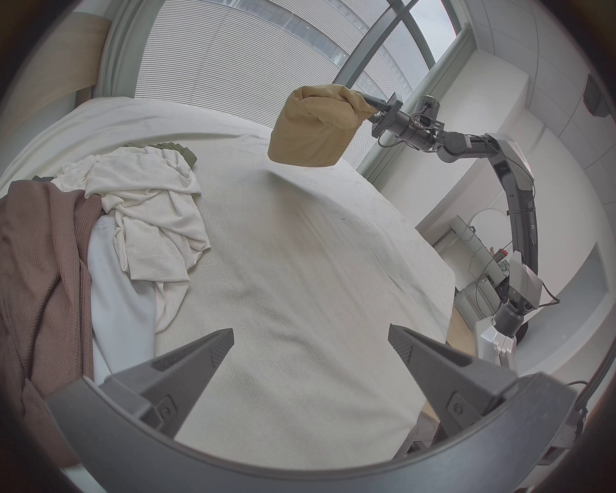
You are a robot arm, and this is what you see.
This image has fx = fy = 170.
pixel (x=299, y=133) z-depth: 29.9 centimeters.
range delta pixel (x=245, y=265) minus pixel (x=162, y=228): 6.6 centimeters.
pixel (x=370, y=186)-pixel (x=215, y=158) closer to camera: Pixel (x=215, y=158).
d(pixel (x=162, y=228), pixel (x=370, y=186)): 123.1 centimeters.
depth reading for pixel (x=404, y=114): 27.2 centimeters.
